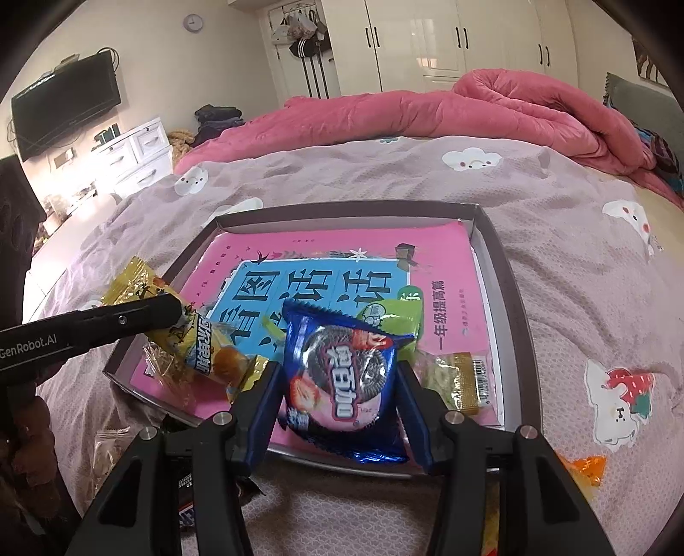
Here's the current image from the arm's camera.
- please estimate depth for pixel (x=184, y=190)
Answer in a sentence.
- That's 18.8 inches.
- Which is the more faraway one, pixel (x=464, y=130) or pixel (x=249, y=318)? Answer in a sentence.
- Pixel (x=464, y=130) is further away.
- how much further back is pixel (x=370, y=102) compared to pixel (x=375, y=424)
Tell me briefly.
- 17.2 inches behind.
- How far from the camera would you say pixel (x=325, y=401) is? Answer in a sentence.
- Pixel (x=325, y=401) sits about 4.0 inches away.
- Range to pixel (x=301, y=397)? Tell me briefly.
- 4.1 inches from the camera.
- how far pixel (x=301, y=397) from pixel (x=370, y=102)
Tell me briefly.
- roughly 27.9 inches
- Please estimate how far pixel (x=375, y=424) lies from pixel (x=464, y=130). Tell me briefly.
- ~26.6 inches
